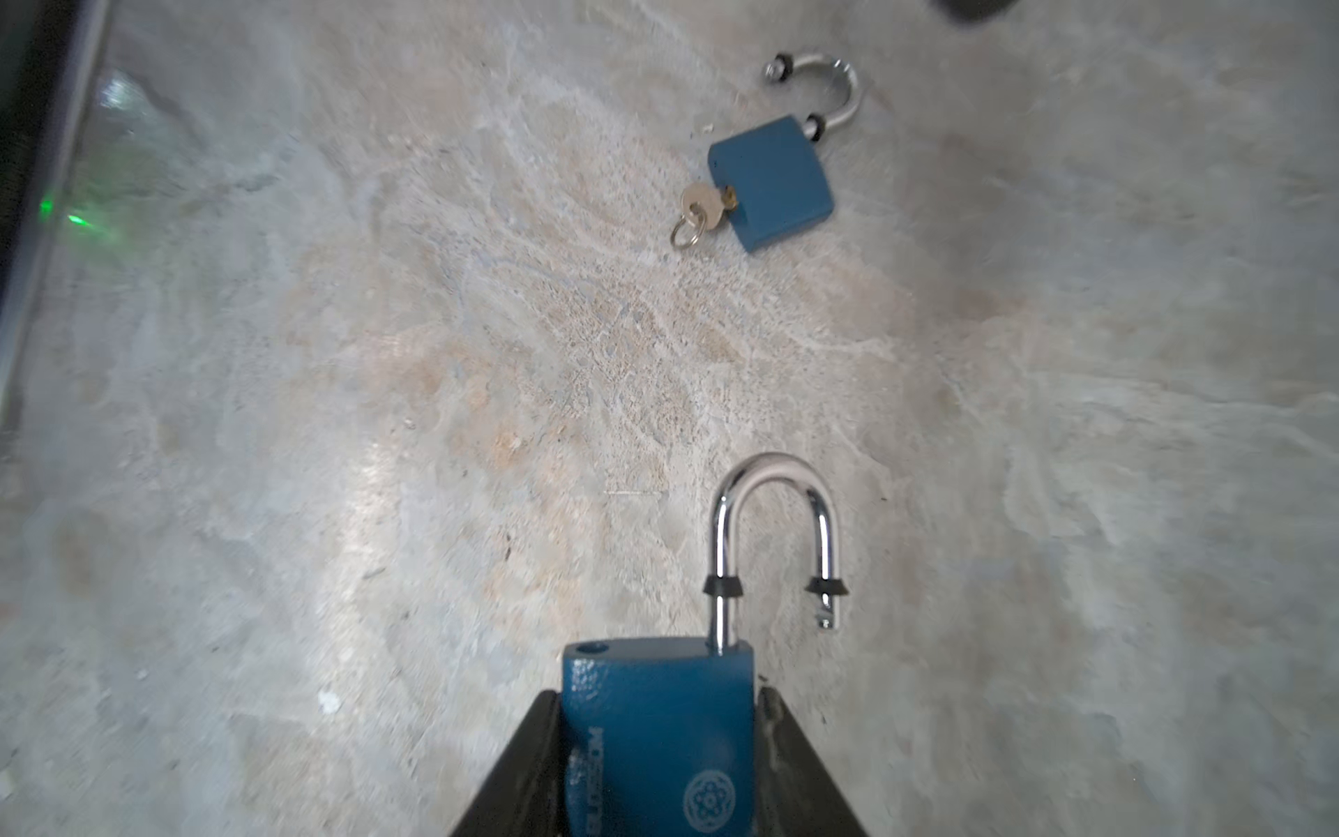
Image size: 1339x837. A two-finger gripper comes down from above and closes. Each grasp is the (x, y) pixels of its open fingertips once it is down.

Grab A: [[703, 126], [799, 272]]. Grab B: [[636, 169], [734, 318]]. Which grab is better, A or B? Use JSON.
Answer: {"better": "A", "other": "slips"}

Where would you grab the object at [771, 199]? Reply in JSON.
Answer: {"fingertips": [[709, 130], [770, 274]]}

